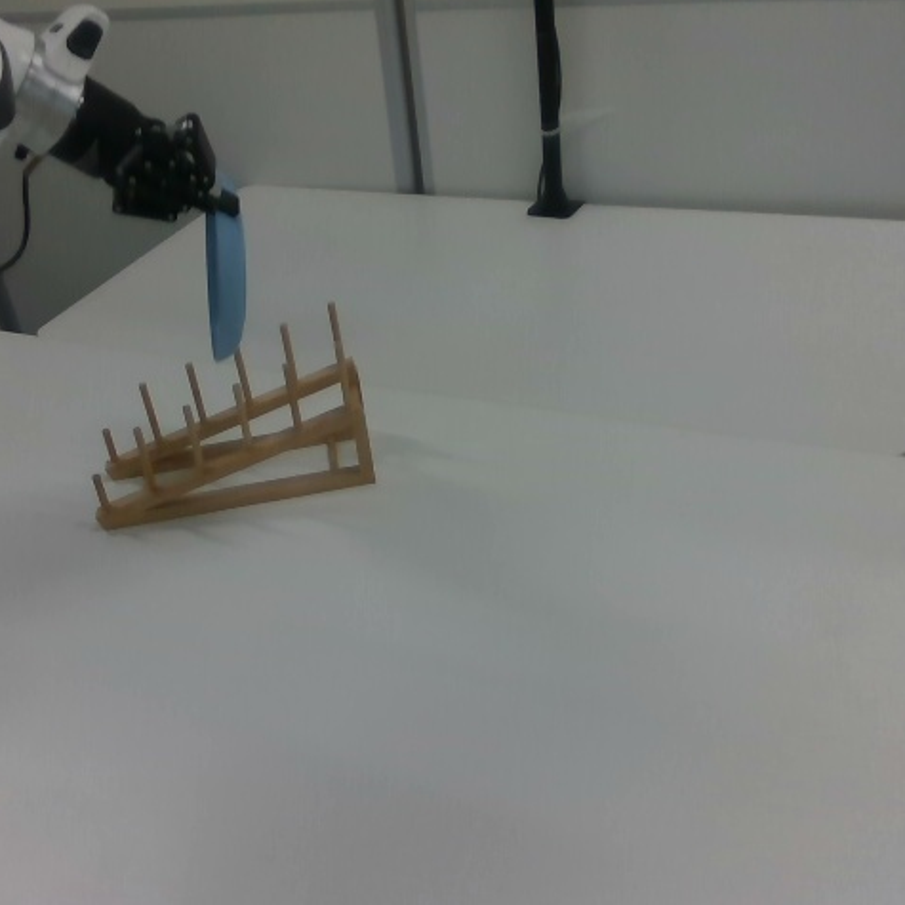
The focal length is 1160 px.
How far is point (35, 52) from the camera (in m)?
0.936
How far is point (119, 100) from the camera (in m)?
0.997
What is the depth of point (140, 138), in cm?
100.8
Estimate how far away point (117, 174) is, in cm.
104.1
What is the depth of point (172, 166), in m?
1.037
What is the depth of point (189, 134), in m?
1.004
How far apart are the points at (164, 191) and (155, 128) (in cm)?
6.1
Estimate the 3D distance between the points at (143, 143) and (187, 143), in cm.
3.8
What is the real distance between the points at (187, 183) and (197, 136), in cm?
5.5
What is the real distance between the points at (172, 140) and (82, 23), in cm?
12.0
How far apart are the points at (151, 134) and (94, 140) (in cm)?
5.2
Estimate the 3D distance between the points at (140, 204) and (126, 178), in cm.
4.1
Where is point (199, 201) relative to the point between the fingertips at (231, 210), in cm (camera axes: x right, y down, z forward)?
-2.7, -0.4, -2.3
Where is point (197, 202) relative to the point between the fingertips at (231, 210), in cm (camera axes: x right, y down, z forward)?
-2.9, -0.2, -2.3
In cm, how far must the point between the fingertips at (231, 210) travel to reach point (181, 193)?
5.4
